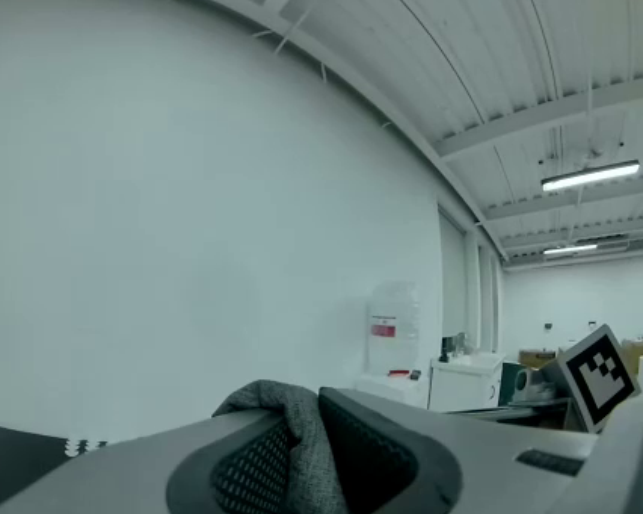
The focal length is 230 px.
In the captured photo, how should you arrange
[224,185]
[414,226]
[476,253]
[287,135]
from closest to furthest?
[224,185]
[287,135]
[414,226]
[476,253]

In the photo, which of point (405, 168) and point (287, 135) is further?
point (405, 168)

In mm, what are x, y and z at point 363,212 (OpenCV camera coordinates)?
(260, -281, 1417)

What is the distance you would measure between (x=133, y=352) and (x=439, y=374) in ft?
6.902

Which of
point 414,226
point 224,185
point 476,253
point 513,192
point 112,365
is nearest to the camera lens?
point 112,365

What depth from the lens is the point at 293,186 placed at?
108.9cm

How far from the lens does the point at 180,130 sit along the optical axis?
76.5cm

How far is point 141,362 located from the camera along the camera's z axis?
562 mm

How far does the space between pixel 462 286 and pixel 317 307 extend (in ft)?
10.085

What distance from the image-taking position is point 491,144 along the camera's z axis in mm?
1815

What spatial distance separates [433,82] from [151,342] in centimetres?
241.8

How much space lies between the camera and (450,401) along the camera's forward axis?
1567 millimetres

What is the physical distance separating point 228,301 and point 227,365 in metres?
0.237

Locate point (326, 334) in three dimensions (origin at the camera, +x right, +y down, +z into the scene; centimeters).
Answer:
(2.7, 37.9, 107.0)

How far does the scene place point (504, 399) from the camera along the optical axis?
79.39 inches

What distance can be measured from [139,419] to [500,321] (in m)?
6.421

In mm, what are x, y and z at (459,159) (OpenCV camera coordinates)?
(1620, -1169, 2391)

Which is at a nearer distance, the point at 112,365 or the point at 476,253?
the point at 112,365

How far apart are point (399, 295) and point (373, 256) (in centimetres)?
36.1

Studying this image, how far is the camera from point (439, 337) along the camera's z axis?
194.5cm

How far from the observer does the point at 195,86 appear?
822 millimetres

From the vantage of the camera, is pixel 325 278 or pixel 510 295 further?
pixel 510 295

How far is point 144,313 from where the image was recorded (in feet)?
1.972
